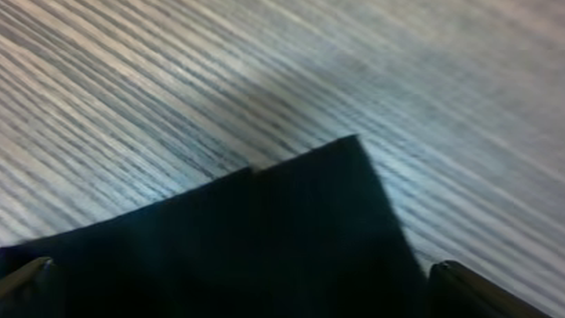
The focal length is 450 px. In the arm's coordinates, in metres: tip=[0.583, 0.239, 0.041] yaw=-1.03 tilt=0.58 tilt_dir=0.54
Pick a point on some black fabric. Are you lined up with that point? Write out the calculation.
Black fabric: pixel (256, 274)
Going straight down, the gripper lands at: (244, 256)
Offset right in the picture ≈ 0.004 m
Offset up in the picture ≈ -0.006 m
Picture right, in the arm's axes = (cos(yaw), sin(yaw)) = (cos(-1.03), sin(-1.03)) = (0.515, -0.857)
Picture up, in the arm's axes = (-sin(yaw), cos(yaw)) = (0.857, 0.515)
Move = offset right * picture right + offset up * picture up = 0.004 * (0.515, -0.857) + (-0.006) * (0.857, 0.515) = (-0.003, -0.007) m
Goal = tip + move = (0.583, 0.239) + (-0.003, -0.007) = (0.580, 0.232) m
Length of the move = sqrt((-0.003)^2 + (-0.007)^2) = 0.008 m
Lined up (within 0.02 m)? 0.008 < 0.02, so yes
